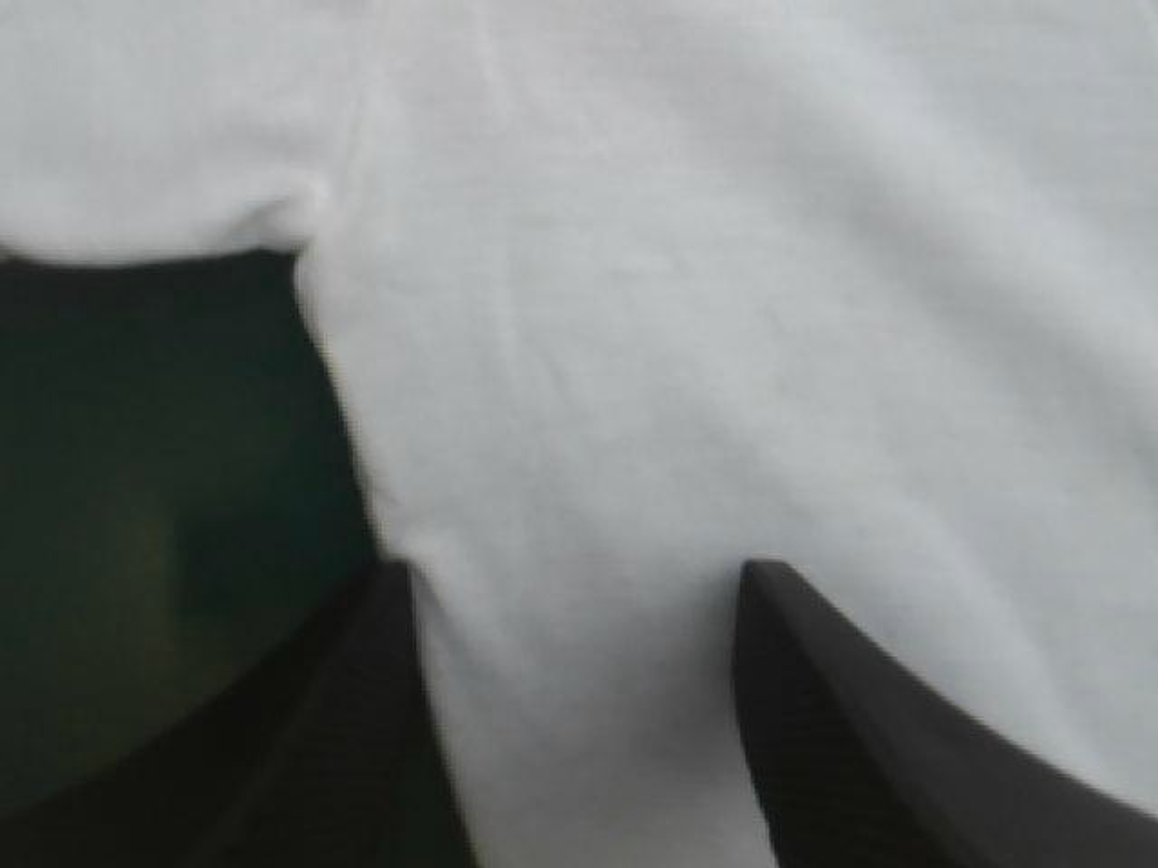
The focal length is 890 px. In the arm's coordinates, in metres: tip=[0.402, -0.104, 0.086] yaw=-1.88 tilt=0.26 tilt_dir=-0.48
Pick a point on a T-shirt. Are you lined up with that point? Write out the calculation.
T-shirt: at (684, 288)
Spot straight below the gripper: (583, 620)
Gap right in the image ≈ 0.015 m
Gap up in the image ≈ 0.045 m
Image right, in the arm's axes = (cos(yaw), sin(yaw)) = (cos(-1.88), sin(-1.88)) = (-0.304, -0.953)
Image up, in the arm's axes = (-sin(yaw), cos(yaw)) = (0.953, -0.304)
Move = gap right × image right + gap up × image up = 0.015 × (-0.304, -0.953) + 0.045 × (0.953, -0.304) = (0.038, -0.028) m
Goal = tip + move = (0.402, -0.104) + (0.038, -0.028) = (0.440, -0.132) m
Distance to move = √(0.038² + (-0.028)²) = 0.047 m
Lined up (within 0.02 m)? 0.047 ≥ 0.02, so no
